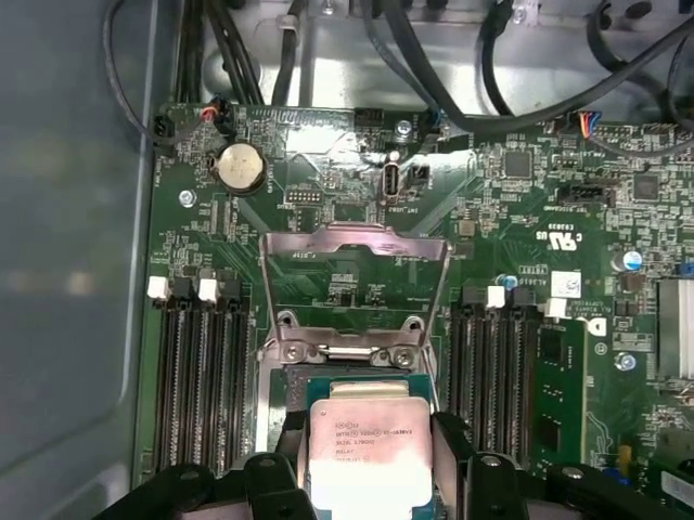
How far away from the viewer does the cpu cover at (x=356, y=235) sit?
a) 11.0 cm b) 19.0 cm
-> b)
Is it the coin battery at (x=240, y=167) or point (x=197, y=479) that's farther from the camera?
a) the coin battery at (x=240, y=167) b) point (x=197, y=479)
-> a)
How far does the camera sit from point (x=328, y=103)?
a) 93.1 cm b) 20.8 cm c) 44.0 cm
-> b)
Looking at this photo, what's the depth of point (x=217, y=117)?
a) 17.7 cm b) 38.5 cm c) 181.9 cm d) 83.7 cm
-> a)
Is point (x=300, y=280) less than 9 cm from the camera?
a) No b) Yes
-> a)
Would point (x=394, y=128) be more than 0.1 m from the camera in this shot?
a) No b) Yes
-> b)
